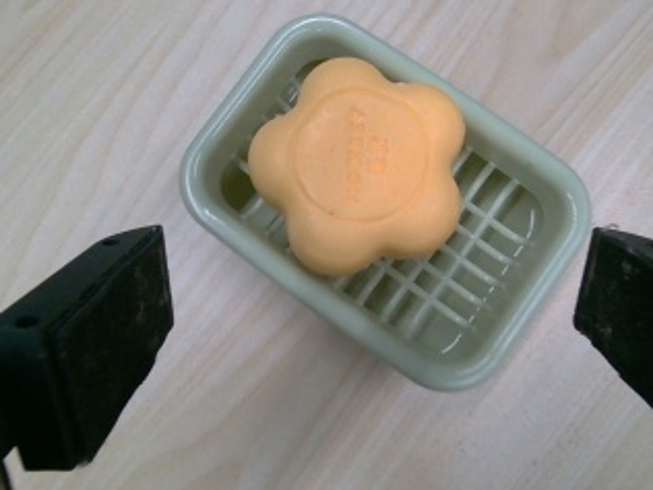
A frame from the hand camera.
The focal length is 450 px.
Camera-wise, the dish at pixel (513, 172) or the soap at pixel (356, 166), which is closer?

soap

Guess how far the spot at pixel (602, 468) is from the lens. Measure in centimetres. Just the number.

15.8

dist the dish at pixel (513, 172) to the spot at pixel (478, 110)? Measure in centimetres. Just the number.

2.4

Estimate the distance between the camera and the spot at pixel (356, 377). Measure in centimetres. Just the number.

16.9

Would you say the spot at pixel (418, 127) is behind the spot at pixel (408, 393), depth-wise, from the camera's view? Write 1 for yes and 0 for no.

0

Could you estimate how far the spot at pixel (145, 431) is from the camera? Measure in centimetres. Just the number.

17.3

